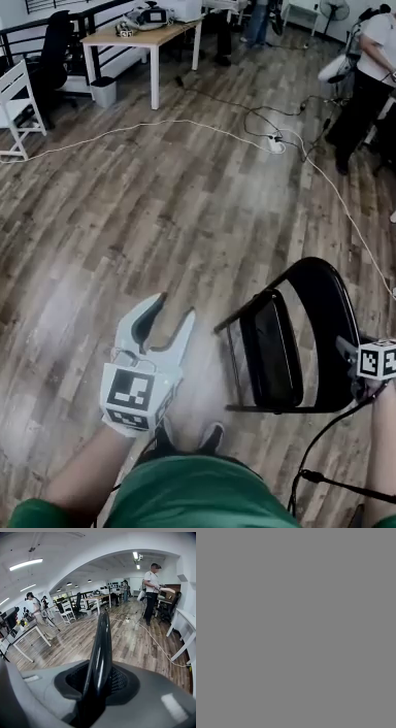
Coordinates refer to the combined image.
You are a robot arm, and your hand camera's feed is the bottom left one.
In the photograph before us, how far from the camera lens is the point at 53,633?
5.820 feet

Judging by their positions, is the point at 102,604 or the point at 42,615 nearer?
the point at 42,615

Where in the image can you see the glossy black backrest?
(99, 644)

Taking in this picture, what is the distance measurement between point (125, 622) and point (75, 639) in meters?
1.61

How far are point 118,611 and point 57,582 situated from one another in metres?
4.38

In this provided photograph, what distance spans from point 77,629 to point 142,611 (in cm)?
303.9

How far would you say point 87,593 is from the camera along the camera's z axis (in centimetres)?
277.9

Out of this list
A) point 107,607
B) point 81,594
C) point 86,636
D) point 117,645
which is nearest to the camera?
point 117,645

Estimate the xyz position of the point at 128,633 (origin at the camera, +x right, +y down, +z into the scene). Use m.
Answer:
(0.774, 0.102, 1.436)

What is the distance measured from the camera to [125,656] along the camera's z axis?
99.1 centimetres

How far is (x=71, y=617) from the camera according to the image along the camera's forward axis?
2.83m

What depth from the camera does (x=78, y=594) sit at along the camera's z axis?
2596 millimetres

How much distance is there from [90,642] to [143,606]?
3693 mm

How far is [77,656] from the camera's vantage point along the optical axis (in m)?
1.14

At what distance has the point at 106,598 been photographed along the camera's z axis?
360.8 cm

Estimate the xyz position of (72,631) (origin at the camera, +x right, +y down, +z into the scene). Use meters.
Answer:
(-0.832, 0.066, 1.901)

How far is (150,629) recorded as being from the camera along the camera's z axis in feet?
4.63

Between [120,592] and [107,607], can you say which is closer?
[107,607]
